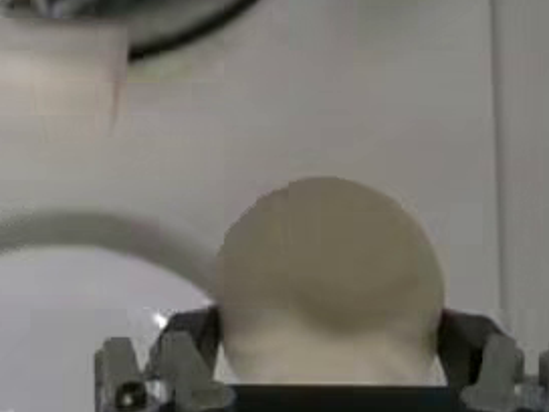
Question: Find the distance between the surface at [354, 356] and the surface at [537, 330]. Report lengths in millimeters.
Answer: The direct distance between the surface at [354, 356] and the surface at [537, 330] works out to 345 mm.

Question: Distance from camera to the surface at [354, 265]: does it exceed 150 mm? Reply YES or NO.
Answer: YES

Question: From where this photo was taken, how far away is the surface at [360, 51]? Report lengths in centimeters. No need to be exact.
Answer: Relative to the camera, the surface at [360, 51] sits at a depth of 53 cm.

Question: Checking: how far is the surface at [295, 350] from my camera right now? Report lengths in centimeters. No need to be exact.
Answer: From the lens, the surface at [295, 350] is about 22 cm away.

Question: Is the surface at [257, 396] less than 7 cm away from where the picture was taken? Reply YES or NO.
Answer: NO

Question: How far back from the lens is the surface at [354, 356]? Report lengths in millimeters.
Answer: The depth of the surface at [354, 356] is 214 mm.

